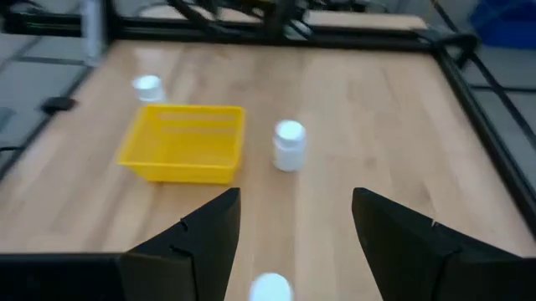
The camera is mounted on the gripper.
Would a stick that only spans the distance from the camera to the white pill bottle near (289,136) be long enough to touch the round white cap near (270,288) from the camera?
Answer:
yes
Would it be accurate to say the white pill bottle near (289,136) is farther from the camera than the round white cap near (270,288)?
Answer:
yes
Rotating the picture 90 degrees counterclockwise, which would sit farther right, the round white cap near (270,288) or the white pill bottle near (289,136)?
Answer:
the round white cap
